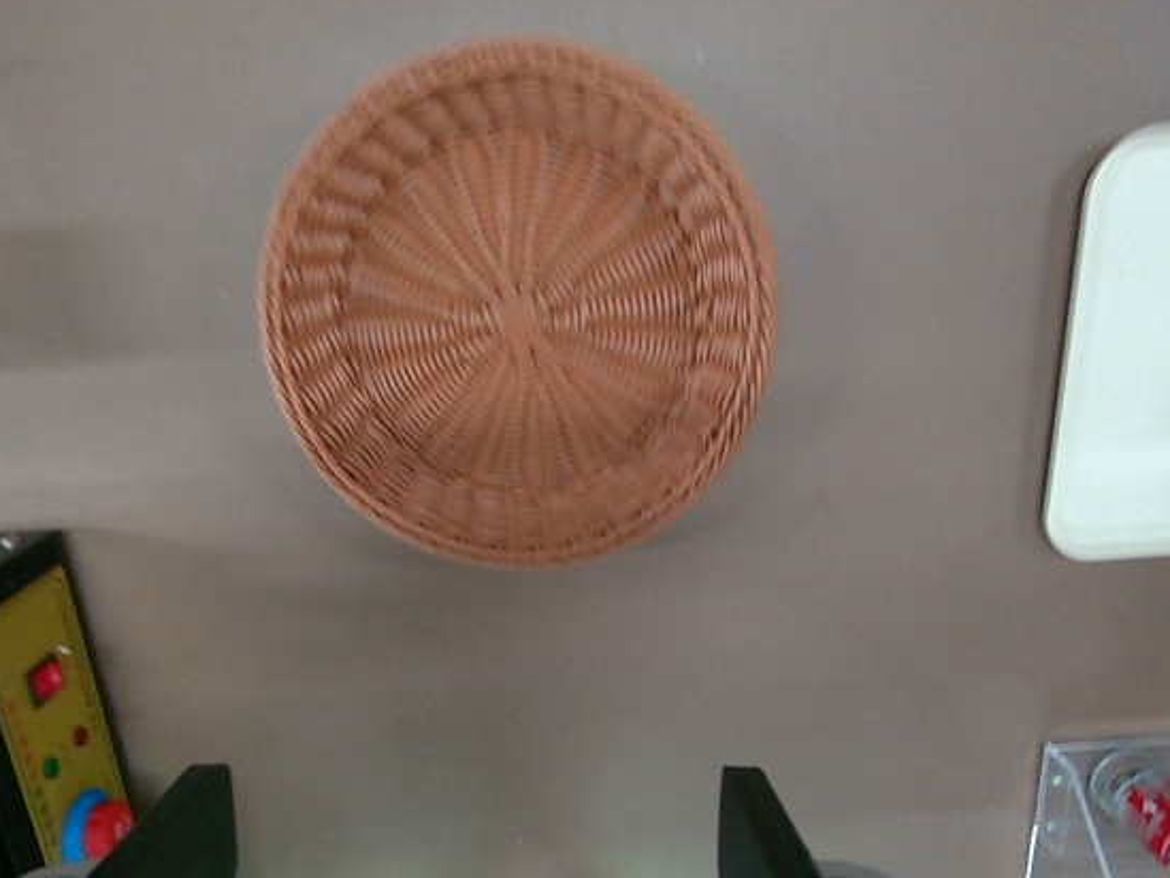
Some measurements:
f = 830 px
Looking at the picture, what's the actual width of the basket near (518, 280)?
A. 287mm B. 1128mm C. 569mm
A. 287mm
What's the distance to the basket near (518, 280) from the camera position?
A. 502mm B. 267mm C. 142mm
A. 502mm
